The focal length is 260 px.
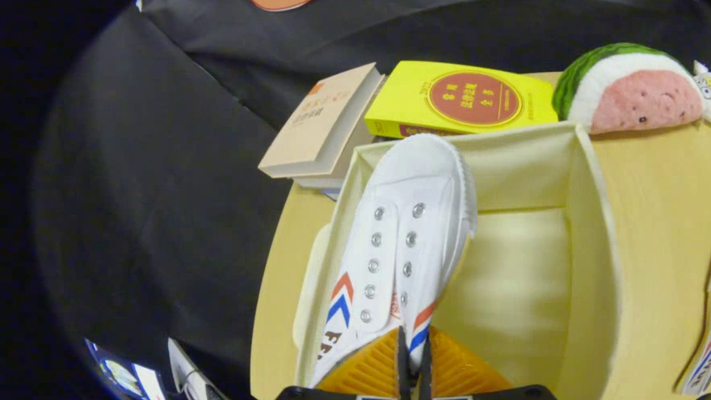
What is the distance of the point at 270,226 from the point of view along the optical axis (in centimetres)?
83.1

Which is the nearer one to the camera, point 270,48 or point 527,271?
point 527,271

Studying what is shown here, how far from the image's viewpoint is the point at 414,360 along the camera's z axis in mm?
101

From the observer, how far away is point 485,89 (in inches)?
12.10

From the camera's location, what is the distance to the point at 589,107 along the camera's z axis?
20.3cm

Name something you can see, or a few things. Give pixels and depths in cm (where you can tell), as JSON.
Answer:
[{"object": "table", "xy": [671, 184]}, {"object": "open storage box", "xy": [591, 257], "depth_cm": 11.8}]

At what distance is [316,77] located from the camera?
608 millimetres

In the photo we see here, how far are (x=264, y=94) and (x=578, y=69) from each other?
75.9 centimetres

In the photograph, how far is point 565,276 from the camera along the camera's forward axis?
18.5 centimetres

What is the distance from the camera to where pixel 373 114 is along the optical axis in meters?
0.332

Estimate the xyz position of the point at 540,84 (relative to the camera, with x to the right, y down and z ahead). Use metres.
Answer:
(0.268, -0.217, 0.288)

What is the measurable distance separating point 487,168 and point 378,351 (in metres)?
0.176

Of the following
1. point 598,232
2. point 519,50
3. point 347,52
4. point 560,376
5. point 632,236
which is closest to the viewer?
point 598,232

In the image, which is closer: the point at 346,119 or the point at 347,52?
the point at 346,119

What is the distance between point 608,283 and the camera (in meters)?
0.080

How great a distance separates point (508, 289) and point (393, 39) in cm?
57.7

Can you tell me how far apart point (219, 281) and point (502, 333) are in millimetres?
782

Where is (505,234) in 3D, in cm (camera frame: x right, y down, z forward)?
(16.3, 4.3, 25.0)
